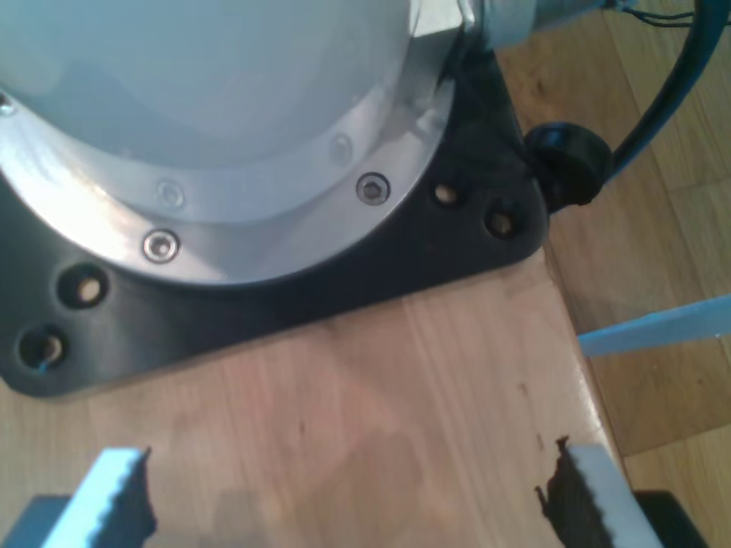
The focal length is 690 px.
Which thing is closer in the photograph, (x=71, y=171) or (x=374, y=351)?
(x=71, y=171)

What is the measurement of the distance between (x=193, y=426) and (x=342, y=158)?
92mm

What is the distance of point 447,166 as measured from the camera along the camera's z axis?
173 mm

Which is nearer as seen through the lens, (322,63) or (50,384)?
(322,63)

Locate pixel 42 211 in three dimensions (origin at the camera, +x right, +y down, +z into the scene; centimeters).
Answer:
(-7.6, -1.6, 16.4)

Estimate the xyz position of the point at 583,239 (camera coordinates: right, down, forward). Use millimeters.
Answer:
(333, -62, 1076)

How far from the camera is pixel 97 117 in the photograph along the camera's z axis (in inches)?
3.44

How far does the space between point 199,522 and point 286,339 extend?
0.050 metres

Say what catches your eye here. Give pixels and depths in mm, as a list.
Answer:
- wooden bench (377, 410): 185 mm

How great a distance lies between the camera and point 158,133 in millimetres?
92

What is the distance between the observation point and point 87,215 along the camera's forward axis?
0.540ft

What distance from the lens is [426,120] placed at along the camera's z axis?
0.170 meters

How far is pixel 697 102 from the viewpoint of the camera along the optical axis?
1126 millimetres

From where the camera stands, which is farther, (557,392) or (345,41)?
(557,392)

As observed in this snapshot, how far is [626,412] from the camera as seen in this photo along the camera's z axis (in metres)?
1.014

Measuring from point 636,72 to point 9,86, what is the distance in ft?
3.957

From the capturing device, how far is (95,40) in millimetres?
69

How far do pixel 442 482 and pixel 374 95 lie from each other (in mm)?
115
